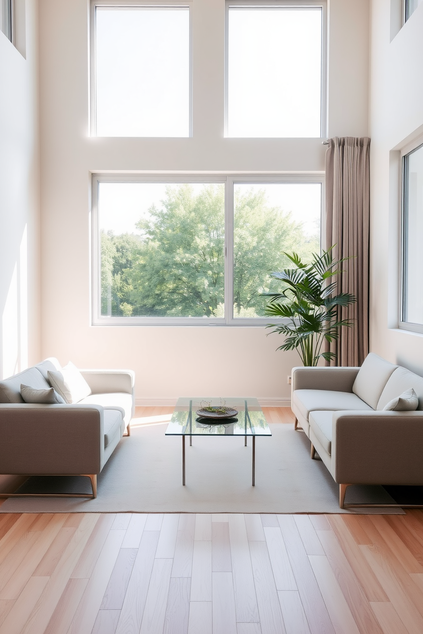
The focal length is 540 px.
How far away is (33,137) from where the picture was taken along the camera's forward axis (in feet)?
18.4

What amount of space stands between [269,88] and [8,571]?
5342mm

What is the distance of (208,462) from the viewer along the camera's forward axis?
163 inches

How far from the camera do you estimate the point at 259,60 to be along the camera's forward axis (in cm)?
595

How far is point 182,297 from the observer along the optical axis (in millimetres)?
6095

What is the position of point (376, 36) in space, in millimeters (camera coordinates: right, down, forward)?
(1699, -2894, 5477)

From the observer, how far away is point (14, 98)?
500cm

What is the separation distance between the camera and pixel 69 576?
2.51m

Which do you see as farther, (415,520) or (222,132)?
(222,132)

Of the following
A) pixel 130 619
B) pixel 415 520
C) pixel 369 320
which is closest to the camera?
pixel 130 619

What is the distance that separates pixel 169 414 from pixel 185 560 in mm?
3018

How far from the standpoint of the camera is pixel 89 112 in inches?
230

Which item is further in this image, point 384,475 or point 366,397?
point 366,397

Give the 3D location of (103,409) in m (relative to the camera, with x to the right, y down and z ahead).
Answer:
(-0.75, 0.64, 3.71)

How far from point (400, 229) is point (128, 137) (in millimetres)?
3007

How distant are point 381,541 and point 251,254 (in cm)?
373

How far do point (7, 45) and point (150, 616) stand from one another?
478 cm

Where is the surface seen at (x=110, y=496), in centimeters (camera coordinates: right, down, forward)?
(-65, 116, 350)

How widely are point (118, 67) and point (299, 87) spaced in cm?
204

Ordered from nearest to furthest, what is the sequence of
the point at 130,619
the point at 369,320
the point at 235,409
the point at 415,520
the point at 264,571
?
the point at 130,619, the point at 264,571, the point at 415,520, the point at 235,409, the point at 369,320

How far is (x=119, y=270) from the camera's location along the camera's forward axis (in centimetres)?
609

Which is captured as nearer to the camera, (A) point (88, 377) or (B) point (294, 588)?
(B) point (294, 588)

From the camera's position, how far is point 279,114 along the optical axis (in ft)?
19.5
